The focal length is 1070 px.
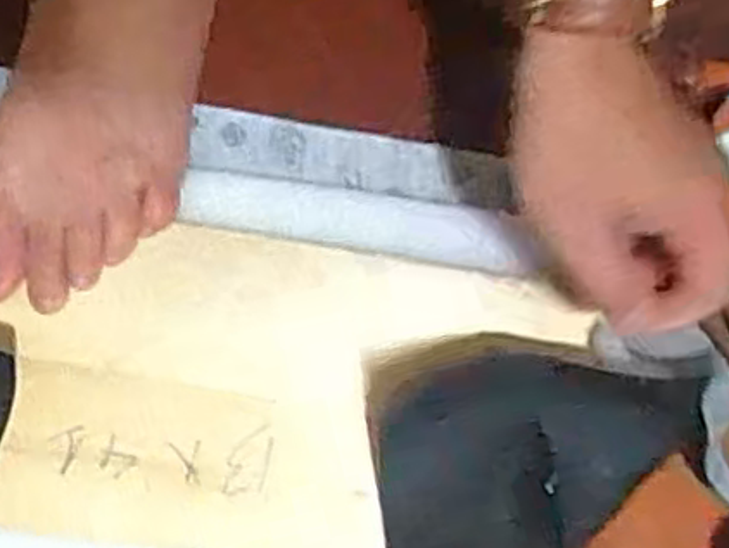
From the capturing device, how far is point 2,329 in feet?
1.645

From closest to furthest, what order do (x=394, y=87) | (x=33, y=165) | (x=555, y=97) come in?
(x=555, y=97) → (x=33, y=165) → (x=394, y=87)

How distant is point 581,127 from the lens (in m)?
0.445

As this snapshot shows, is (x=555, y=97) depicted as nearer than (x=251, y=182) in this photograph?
Yes

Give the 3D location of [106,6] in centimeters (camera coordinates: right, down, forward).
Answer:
(-11.8, -12.2, 48.5)

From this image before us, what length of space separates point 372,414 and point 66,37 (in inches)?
8.96

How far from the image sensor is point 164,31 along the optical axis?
500 millimetres

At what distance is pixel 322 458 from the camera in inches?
19.90

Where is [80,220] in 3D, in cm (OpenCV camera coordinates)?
(-13.5, -2.6, 49.9)

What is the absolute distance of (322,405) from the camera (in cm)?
51.5

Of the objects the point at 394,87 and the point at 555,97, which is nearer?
the point at 555,97

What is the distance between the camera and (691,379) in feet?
1.698

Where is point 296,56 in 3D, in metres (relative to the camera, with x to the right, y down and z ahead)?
(-0.045, -0.140, 0.699)

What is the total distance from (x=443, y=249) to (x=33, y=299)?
20.5 centimetres

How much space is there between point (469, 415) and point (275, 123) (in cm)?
18.0

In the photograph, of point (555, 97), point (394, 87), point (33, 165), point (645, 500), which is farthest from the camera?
point (394, 87)

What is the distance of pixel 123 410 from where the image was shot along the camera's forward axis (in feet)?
1.635

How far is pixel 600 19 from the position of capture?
43.6 cm

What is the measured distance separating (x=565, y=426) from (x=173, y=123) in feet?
0.772

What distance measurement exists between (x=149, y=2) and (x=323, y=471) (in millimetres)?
232

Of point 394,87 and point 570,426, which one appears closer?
point 570,426

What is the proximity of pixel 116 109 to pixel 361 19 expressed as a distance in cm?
22.6

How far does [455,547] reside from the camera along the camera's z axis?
49.3cm
